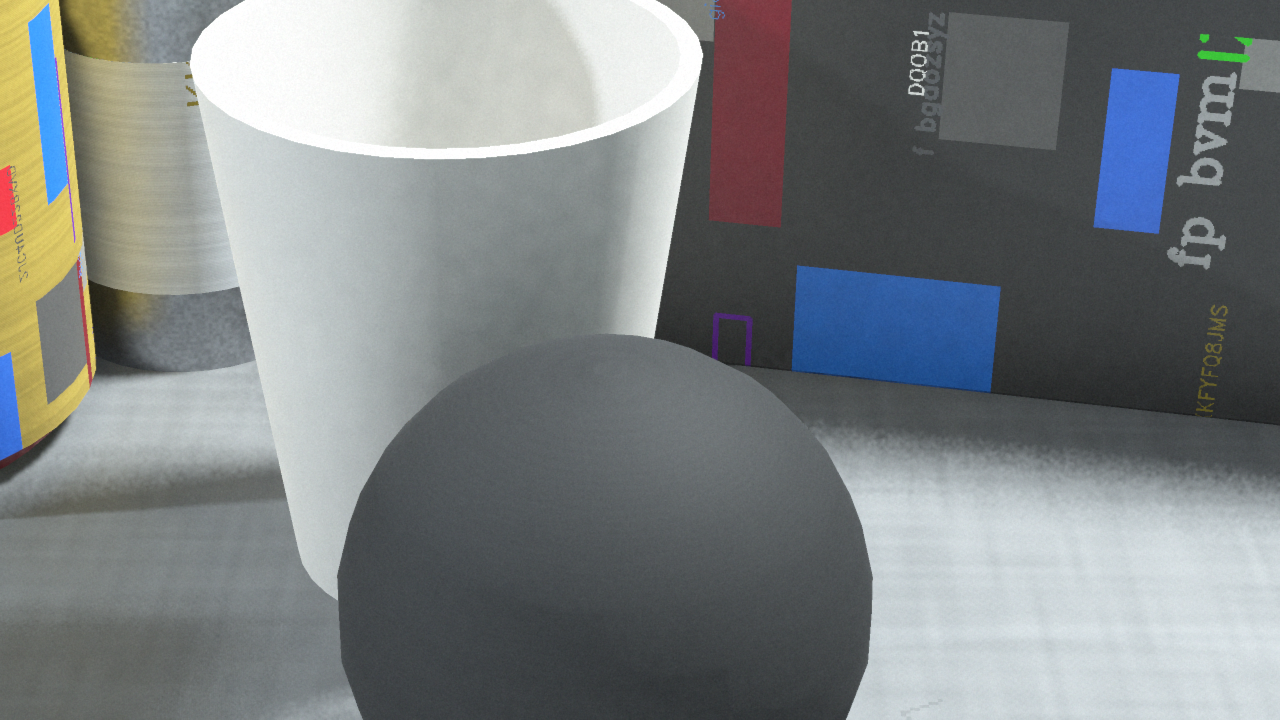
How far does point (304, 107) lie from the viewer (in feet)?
1.223

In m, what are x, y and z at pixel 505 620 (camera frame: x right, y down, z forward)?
(-0.015, 0.029, 0.283)

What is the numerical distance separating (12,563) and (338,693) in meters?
0.061

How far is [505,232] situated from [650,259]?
0.029 metres

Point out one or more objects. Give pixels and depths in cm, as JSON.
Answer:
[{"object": "cup", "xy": [433, 229], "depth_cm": 32.4}]

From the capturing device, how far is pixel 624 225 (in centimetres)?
33.6

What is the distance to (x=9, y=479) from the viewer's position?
399mm

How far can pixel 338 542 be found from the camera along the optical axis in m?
0.363

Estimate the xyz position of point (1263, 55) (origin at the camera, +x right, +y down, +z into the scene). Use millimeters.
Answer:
(96, -47, 389)

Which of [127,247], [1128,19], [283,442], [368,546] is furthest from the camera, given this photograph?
[127,247]

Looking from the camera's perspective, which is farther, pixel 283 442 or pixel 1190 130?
pixel 1190 130

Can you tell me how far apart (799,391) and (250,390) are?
9.3 centimetres

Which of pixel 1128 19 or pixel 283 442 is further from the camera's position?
pixel 1128 19

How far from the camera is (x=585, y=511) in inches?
11.18

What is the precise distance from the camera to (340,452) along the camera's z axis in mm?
351

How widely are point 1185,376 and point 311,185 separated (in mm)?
165

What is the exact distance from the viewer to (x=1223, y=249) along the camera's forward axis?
0.406m

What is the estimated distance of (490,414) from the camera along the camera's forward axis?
295 mm
